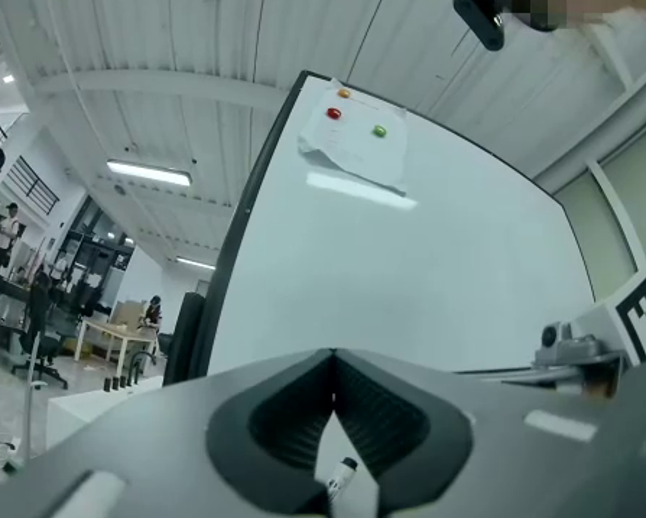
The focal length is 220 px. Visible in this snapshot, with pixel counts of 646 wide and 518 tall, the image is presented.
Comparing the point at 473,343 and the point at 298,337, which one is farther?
the point at 473,343

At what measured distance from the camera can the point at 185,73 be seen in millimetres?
1276

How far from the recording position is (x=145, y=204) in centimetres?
299.0

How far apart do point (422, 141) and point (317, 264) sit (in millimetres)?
399

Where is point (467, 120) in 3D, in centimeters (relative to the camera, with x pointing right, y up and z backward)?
(119.1, 114.1, -139.1)

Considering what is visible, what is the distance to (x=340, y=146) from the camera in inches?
13.59

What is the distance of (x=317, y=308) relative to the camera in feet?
0.79

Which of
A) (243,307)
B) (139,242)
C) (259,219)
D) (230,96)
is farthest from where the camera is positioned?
(139,242)

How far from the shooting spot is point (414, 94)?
51.75 inches

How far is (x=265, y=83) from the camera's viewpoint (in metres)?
1.39

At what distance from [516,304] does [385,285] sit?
0.29m

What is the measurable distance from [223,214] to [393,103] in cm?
311.7

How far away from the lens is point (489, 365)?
0.854 ft

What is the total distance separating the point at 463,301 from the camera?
291 millimetres

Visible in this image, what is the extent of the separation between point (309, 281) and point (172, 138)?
2668 millimetres

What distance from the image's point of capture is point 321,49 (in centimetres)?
112.4

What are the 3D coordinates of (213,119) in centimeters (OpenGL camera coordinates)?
(-104.8, 129.2, -171.2)

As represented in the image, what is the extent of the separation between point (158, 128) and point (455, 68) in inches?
109.29

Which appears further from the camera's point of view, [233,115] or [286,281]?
[233,115]

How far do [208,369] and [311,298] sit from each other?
0.13 meters

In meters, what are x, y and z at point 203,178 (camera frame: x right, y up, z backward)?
(-1.536, 1.003, -2.493)

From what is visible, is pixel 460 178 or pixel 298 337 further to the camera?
pixel 460 178

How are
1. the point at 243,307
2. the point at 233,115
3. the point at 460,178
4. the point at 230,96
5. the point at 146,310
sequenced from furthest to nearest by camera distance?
the point at 146,310 → the point at 233,115 → the point at 230,96 → the point at 460,178 → the point at 243,307
